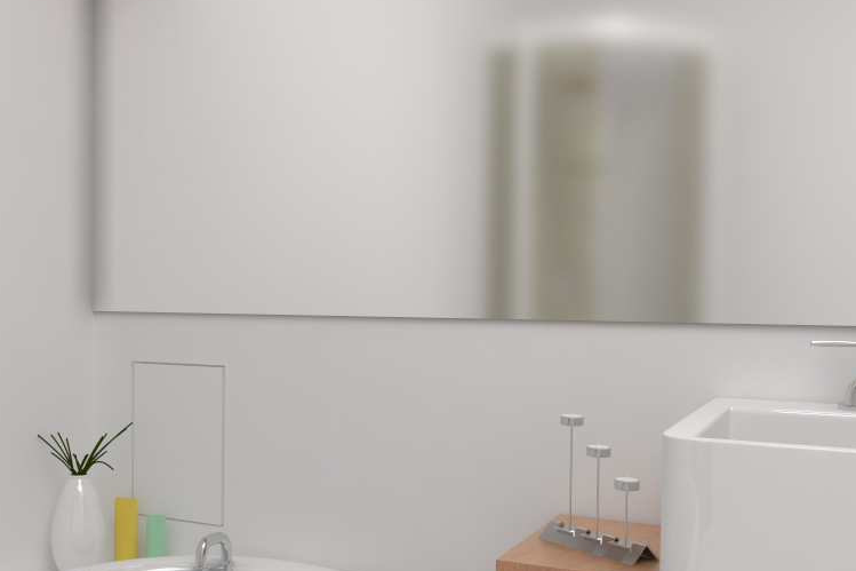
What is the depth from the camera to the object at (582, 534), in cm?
150.2
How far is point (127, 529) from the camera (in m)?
2.159
